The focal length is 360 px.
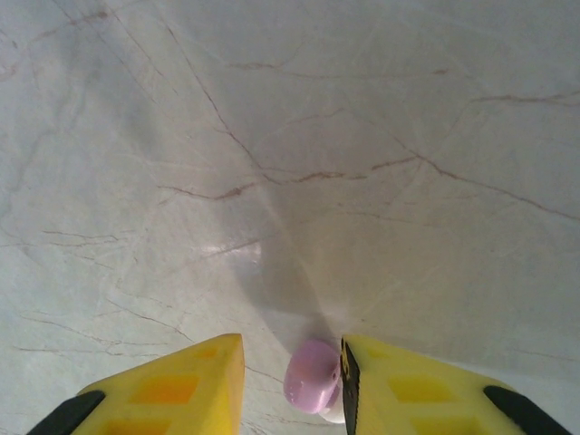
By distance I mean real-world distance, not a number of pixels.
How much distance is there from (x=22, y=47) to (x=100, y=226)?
53 mm

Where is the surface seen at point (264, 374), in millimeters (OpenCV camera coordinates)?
(-7, 51, 116)

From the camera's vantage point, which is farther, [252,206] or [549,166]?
[252,206]

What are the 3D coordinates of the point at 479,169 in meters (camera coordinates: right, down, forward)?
(0.041, -0.011, 0.075)

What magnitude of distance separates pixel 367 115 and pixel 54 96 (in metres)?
0.09

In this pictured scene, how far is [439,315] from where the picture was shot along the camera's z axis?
90 mm

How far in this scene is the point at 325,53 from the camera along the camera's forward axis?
0.247 feet

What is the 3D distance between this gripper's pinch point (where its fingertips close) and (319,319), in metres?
0.01

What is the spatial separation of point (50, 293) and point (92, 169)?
0.196 ft

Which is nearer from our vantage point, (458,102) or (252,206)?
(458,102)

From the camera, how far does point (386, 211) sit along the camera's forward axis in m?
0.08

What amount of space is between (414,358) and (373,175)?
0.133 feet

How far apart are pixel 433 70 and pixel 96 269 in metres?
0.12

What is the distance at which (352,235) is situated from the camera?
8.9 cm

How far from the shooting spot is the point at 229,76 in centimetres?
8.3

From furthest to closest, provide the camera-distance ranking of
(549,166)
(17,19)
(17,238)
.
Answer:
1. (17,238)
2. (17,19)
3. (549,166)

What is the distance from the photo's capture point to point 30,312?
0.14 meters

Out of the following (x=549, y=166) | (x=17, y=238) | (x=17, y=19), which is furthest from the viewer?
(x=17, y=238)

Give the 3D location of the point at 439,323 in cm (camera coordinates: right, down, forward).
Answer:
(3.9, 2.7, 9.1)

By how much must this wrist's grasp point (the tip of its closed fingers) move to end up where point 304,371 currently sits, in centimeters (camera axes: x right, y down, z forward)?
(0.4, 0.8, 0.7)

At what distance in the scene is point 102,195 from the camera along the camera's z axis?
10.8 centimetres

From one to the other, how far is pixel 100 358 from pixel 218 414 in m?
0.10

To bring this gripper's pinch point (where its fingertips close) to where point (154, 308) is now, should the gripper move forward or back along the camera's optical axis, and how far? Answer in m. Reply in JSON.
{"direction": "forward", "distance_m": 0.027}

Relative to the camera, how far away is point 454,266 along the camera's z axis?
0.08m

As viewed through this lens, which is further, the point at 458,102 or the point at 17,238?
the point at 17,238

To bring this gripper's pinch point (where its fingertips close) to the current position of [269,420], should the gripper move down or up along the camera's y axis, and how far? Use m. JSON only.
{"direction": "down", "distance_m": 0.035}

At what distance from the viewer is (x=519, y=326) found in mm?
85
